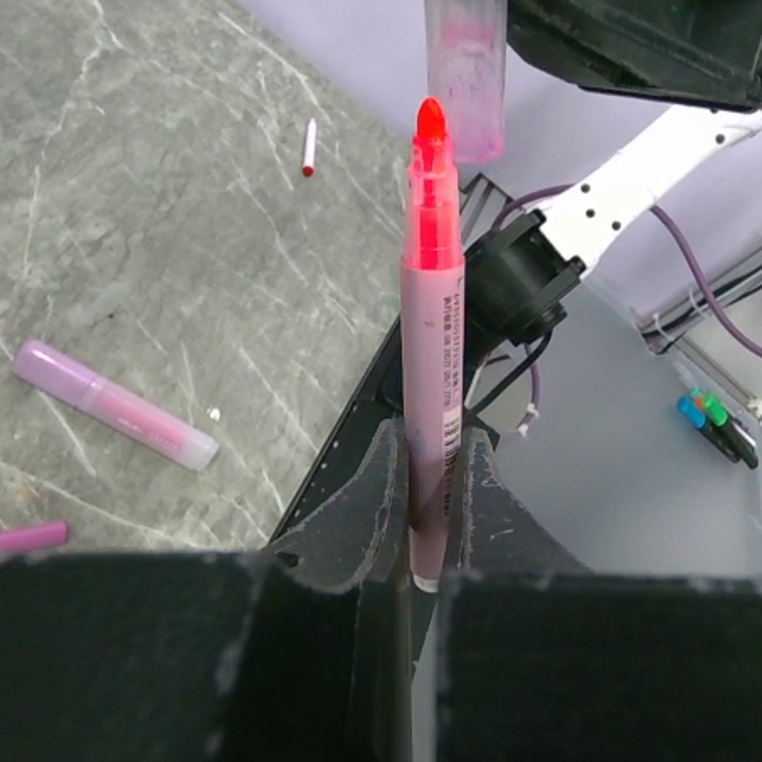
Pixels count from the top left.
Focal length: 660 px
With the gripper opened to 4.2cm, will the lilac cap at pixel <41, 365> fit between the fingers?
Yes

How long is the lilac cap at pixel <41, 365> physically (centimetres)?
4.0cm

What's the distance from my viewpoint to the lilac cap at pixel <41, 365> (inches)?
14.1in

